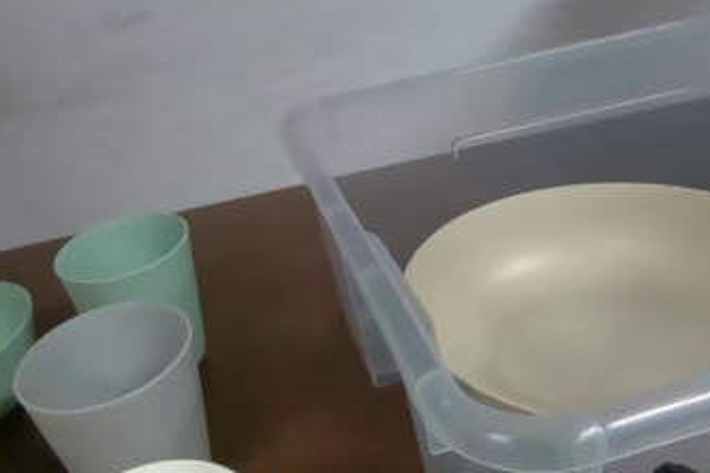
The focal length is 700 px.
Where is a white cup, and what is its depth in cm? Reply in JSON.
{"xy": [107, 377], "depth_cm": 33.2}
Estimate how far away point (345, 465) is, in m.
0.336
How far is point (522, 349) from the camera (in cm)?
36.1
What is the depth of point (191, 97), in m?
0.588
